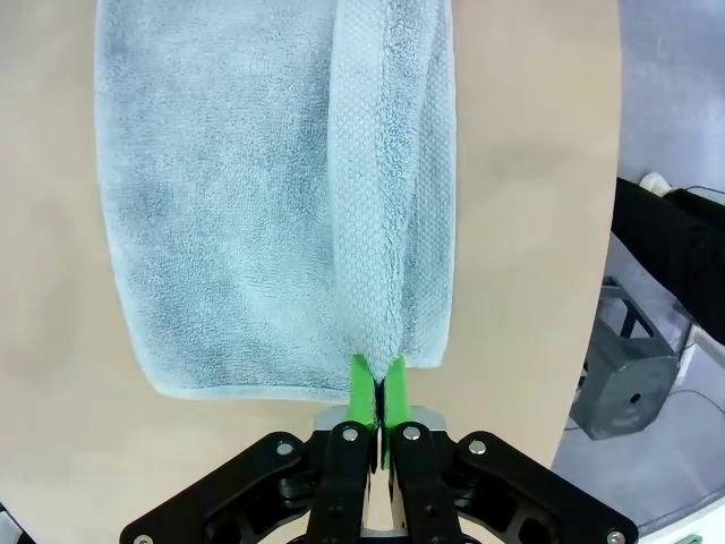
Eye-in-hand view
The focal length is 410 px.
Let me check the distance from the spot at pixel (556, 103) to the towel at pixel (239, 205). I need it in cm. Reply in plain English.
Straight-line distance, the spot at pixel (556, 103) to the towel at pixel (239, 205): 15.6 cm.
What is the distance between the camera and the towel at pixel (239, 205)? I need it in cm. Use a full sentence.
From the viewpoint of this photo, the towel at pixel (239, 205) is 18.0 cm away.
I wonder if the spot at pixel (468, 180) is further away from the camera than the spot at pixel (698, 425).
no
